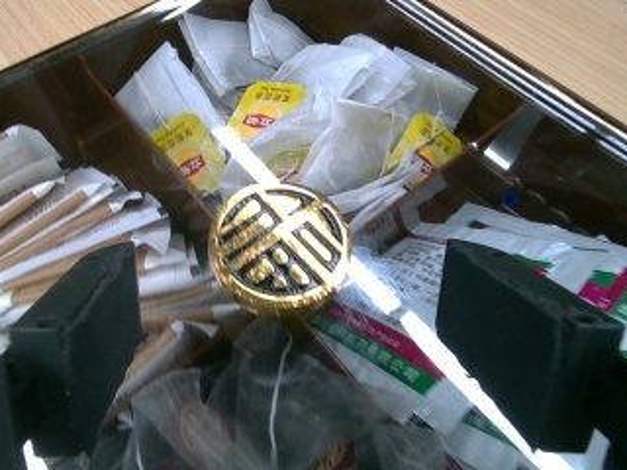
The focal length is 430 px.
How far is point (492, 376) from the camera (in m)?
0.079
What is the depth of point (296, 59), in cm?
18.3
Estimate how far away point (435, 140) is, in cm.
17.8
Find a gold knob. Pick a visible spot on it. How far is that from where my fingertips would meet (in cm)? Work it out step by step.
Where the fingertips would meet: pixel (285, 259), depth ≈ 11.2 cm
Gold knob: pixel (283, 247), depth ≈ 9.5 cm
Ahead = object depth - fingertip depth = 9.5 - 11.2 = -1.7 cm
Right of the fingertips ≈ -0.2 cm
Down from the fingertips ≈ -0.4 cm
Total distance = sqrt(ahead^2 + right^2 + down^2) = sqrt((-1.7)^2 + (-0.2)^2 + (-0.4)^2) = 1.8 cm
